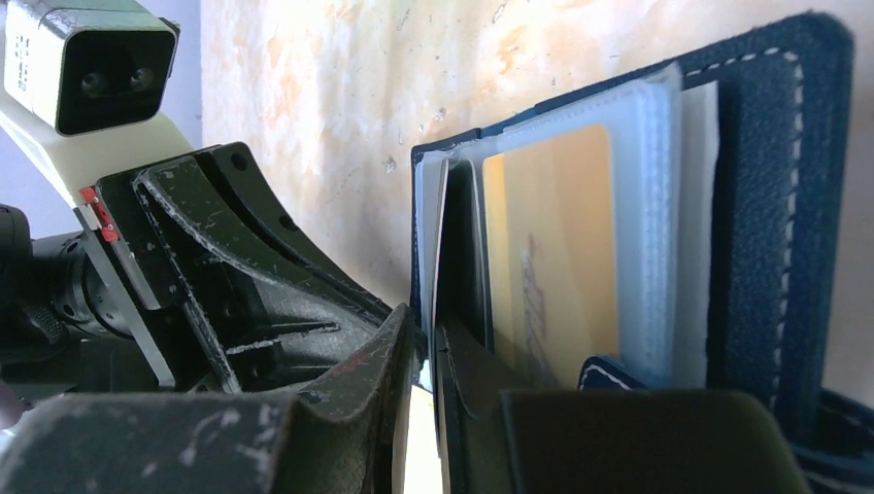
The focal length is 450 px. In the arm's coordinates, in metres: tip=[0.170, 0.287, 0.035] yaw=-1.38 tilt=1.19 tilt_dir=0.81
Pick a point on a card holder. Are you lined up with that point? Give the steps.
Card holder: pixel (781, 67)
Where the gripper would land if lowered vertically: (482, 305)
Error right in the picture ≈ 0.101 m
Error up in the picture ≈ 0.048 m
Picture right, in the arm's axes = (cos(yaw), sin(yaw)) = (cos(-1.38), sin(-1.38)) = (0.190, -0.982)
Picture up, in the arm's axes = (-sin(yaw), cos(yaw)) = (0.982, 0.190)
Move = error right · picture right + error up · picture up = 0.101 · (0.190, -0.982) + 0.048 · (0.982, 0.190) = (0.066, -0.090) m
New position = tip + move = (0.170, 0.287) + (0.066, -0.090) = (0.236, 0.197) m
Distance to move = √(0.066² + (-0.090)²) = 0.112 m
Lined up (within 0.02 m)? 0.112 ≥ 0.02, so no
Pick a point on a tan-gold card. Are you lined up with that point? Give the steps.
Tan-gold card: pixel (547, 184)
Where the gripper would land if lowered vertically: (482, 305)
Error right in the picture ≈ 0.057 m
Error up in the picture ≈ 0.036 m
Picture right, in the arm's axes = (cos(yaw), sin(yaw)) = (cos(-1.38), sin(-1.38)) = (0.190, -0.982)
Picture up, in the arm's axes = (-sin(yaw), cos(yaw)) = (0.982, 0.190)
Move = error right · picture right + error up · picture up = 0.057 · (0.190, -0.982) + 0.036 · (0.982, 0.190) = (0.046, -0.049) m
New position = tip + move = (0.170, 0.287) + (0.046, -0.049) = (0.216, 0.238) m
Distance to move = √(0.046² + (-0.049)²) = 0.067 m
Lined up (within 0.02 m)? 0.067 ≥ 0.02, so no
